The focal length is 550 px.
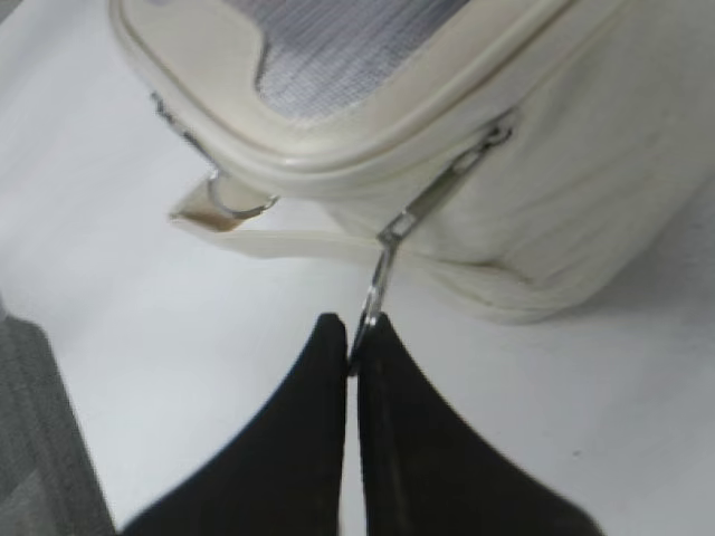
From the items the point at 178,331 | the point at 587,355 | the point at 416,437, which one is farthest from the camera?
the point at 178,331

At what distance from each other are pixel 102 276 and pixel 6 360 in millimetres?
77

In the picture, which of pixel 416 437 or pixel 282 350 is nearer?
pixel 416 437

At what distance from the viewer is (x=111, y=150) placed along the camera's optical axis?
1.061 ft

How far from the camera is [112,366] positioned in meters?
0.271

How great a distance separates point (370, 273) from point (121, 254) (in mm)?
150

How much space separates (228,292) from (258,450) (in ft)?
0.608

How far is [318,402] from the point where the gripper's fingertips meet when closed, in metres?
0.038

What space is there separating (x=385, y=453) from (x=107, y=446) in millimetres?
230

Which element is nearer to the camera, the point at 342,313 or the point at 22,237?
the point at 342,313

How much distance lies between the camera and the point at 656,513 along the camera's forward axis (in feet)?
0.494

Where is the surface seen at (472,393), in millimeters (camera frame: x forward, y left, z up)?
(187, -38, -50)

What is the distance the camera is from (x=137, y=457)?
24.6 centimetres

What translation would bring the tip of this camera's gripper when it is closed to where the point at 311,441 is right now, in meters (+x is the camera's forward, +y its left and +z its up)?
(-0.047, 0.005, -0.001)

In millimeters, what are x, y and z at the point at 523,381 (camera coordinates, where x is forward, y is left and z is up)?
(181, -54, -44)

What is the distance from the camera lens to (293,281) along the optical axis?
0.235 m

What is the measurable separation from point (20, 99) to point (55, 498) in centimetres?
27.1

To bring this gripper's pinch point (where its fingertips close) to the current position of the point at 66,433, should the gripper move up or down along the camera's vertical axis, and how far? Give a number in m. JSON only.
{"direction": "down", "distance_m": 0.065}

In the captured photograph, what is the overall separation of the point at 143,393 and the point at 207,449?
0.155 ft

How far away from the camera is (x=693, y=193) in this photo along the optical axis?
0.571 feet

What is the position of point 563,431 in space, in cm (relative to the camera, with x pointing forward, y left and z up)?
(17.0, -6.3, -5.7)

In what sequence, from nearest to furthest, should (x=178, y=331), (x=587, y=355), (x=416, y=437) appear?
(x=416, y=437), (x=587, y=355), (x=178, y=331)

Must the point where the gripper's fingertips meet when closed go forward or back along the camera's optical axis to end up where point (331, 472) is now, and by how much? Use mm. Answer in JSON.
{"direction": "back", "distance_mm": 54}

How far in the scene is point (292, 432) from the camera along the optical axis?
7.6cm

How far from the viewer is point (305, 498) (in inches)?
2.37

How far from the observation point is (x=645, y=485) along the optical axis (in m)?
0.154

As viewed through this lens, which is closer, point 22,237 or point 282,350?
point 282,350
